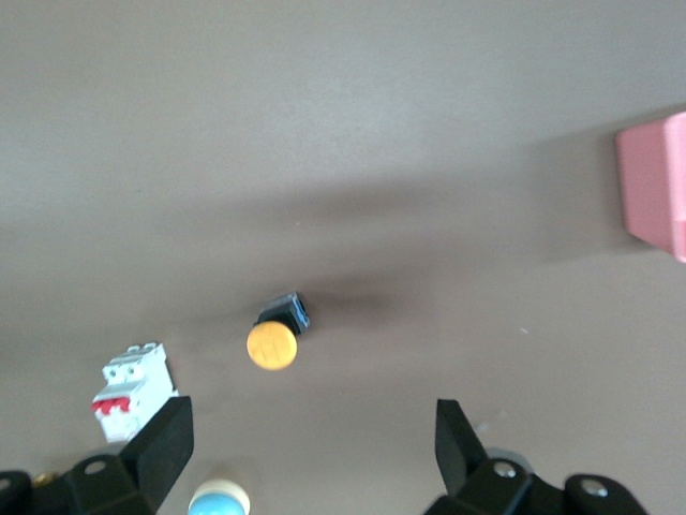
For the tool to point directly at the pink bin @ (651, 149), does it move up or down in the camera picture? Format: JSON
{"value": "up"}
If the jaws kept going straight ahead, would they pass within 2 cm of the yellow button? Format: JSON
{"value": false}
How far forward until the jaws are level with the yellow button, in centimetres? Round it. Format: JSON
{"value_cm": 15}
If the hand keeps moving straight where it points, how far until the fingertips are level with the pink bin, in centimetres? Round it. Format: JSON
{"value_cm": 16}
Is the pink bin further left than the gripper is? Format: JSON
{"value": false}
